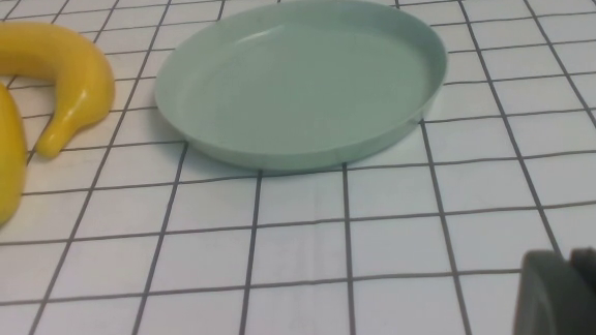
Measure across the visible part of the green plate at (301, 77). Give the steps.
Real span: about 18.3 cm
Edge pixels: (155, 99), (446, 72)
Span in pixels = sqrt((446 - 155)^2 + (99 - 72)^2) = 292 px
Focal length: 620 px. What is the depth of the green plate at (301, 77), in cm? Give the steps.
Depth = focal length * real span / span in pixels = 620 * 18.3 / 292 = 38.9 cm
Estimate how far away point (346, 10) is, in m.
0.467
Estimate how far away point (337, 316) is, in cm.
27.1
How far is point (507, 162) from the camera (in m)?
0.345
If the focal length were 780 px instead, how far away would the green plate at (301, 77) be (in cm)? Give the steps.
Depth = focal length * real span / span in pixels = 780 * 18.3 / 292 = 48.9 cm
